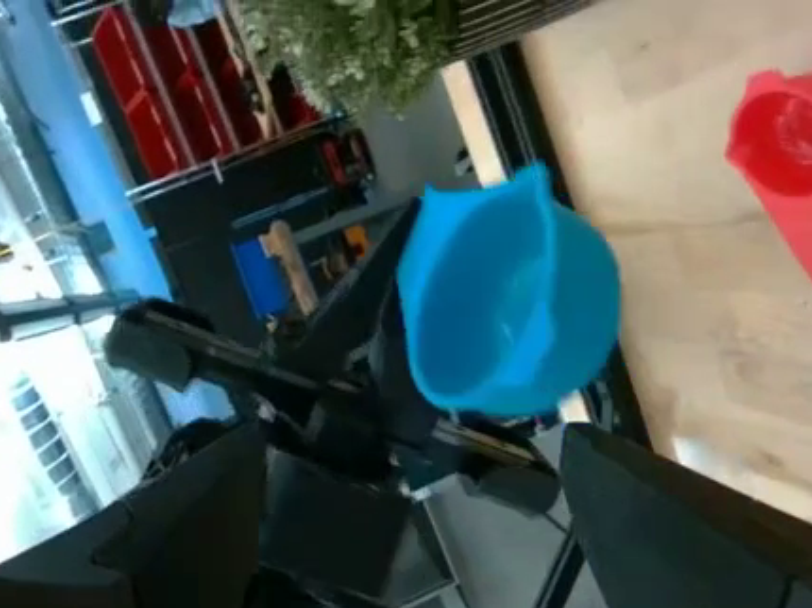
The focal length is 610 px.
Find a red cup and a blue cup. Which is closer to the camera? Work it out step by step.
Red cup: pixel (805, 121), depth ≈ 29.6 cm
Blue cup: pixel (507, 276), depth ≈ 17.5 cm
Compare the depths: 17.5 < 29.6
Closer: blue cup
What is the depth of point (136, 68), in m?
4.064
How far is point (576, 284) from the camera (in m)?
0.155
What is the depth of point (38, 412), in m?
4.135
